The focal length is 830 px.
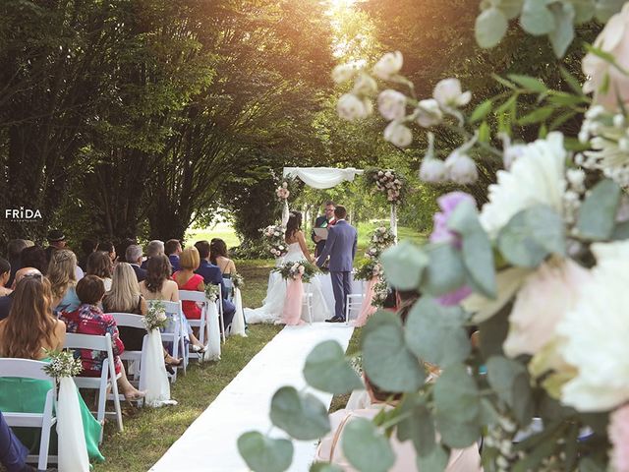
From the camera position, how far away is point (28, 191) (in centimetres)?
1527

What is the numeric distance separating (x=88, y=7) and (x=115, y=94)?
2282 millimetres

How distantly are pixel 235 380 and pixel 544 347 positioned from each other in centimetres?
953

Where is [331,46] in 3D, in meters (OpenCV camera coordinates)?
(0.53, -5.80, 25.53)

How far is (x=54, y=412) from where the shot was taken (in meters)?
6.49

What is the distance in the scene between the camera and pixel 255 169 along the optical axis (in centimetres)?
2752

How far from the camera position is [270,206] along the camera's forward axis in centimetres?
3162

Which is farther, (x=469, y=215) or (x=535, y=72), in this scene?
(x=535, y=72)

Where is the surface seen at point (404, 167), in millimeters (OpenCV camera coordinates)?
(2754, -2092, 25516)

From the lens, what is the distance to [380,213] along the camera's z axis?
4853cm

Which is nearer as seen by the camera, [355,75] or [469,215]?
[469,215]

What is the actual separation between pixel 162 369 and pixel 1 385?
8.52 ft

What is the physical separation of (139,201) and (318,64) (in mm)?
6933

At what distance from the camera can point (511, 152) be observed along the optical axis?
0.78m

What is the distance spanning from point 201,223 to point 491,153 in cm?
3294

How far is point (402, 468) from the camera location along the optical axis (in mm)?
3475

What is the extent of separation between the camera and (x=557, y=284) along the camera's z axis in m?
0.66

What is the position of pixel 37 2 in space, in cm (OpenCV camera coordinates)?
(-440, -371, 1326)

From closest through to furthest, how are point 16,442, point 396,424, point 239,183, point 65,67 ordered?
point 396,424 → point 16,442 → point 65,67 → point 239,183

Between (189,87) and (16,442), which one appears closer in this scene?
(16,442)

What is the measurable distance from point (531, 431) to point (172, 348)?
30.6 ft

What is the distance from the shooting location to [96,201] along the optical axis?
21625mm

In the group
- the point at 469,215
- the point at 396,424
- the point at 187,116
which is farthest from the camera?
the point at 187,116
